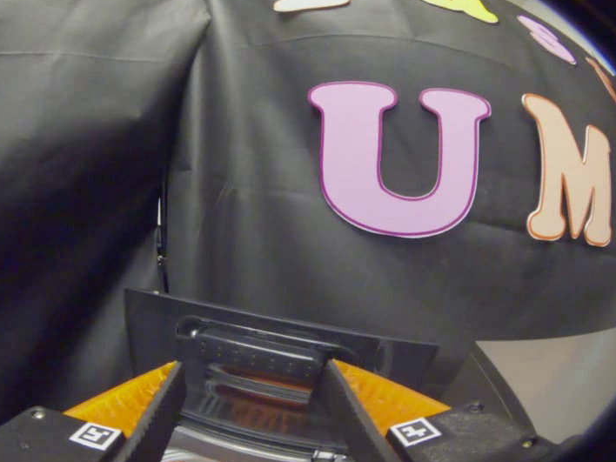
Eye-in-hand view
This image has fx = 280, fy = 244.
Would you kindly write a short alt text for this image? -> A gripper with orange fingertips faces a black sheet decorated with colourful cut-out letters.
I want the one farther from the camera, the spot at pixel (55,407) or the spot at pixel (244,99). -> The spot at pixel (244,99)
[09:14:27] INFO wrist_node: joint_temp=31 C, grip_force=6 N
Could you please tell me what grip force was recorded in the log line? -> The recorded grip force was 6 N.
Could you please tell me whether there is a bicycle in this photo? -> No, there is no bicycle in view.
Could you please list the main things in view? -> Black sheet, colourful cut-out letters, shiny black object, gripper fingers with square markers
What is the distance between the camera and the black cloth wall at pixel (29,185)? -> Around 19.5 centimeters
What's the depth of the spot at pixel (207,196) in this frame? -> Around 45.0 centimeters
